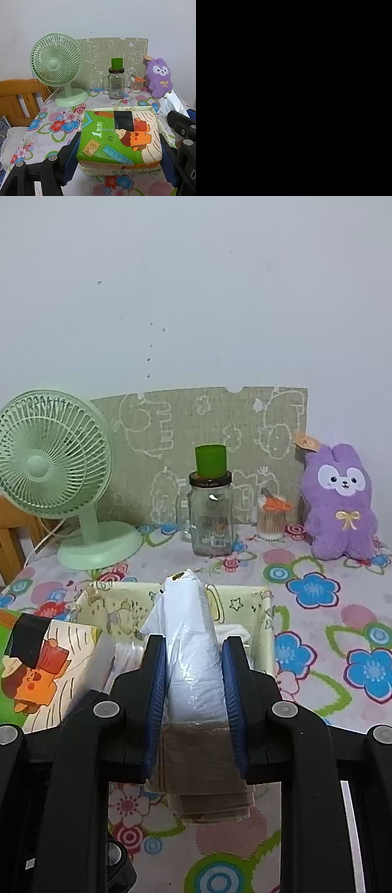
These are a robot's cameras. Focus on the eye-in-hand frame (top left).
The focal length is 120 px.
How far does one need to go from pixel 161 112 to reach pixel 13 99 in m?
0.91

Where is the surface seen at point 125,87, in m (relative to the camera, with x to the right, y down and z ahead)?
(0.157, -0.060, 0.684)

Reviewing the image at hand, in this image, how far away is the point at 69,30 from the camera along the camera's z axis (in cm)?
56.5

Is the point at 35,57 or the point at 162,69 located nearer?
the point at 35,57

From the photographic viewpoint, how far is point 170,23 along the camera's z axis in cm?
50.4

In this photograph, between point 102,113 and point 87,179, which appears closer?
point 102,113

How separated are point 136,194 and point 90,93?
0.54m

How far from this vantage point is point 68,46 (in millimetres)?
404

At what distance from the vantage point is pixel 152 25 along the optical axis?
525 millimetres

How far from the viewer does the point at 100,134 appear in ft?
0.34

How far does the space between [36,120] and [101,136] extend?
0.47 metres

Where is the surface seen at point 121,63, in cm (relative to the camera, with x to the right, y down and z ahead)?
(9.9, -15.0, 51.5)

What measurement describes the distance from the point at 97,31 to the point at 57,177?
0.64m

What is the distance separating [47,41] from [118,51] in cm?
37.3

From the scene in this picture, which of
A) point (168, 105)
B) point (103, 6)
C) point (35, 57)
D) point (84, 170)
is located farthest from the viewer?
point (103, 6)

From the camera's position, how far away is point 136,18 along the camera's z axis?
0.52 metres

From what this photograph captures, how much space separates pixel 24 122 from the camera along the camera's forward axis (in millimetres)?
804

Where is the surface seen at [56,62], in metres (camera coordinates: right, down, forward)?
(-0.152, -0.126, 0.414)

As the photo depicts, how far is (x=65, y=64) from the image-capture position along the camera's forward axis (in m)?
0.42

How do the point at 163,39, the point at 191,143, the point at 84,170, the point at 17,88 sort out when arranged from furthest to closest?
the point at 17,88
the point at 163,39
the point at 84,170
the point at 191,143

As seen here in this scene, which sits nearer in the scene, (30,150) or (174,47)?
(30,150)

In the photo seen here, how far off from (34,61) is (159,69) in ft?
1.88

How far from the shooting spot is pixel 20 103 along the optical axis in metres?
0.77
